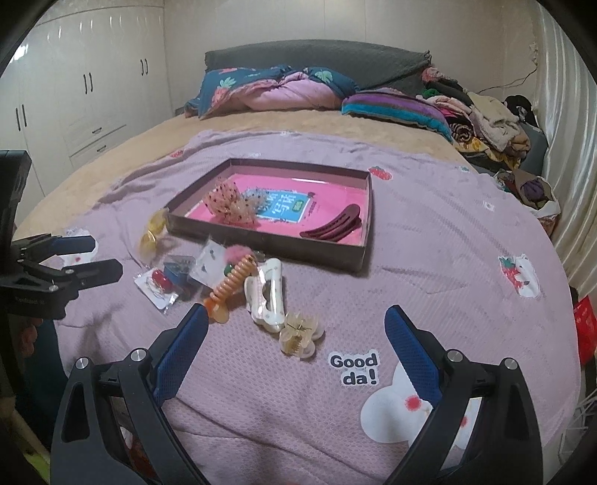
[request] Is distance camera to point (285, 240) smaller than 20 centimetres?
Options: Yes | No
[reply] No
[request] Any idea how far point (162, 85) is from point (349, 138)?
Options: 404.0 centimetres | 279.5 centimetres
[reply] 279.5 centimetres
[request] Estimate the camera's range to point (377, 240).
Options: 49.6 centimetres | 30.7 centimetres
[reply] 30.7 centimetres
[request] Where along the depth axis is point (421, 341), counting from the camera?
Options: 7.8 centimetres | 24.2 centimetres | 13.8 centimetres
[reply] 7.8 centimetres
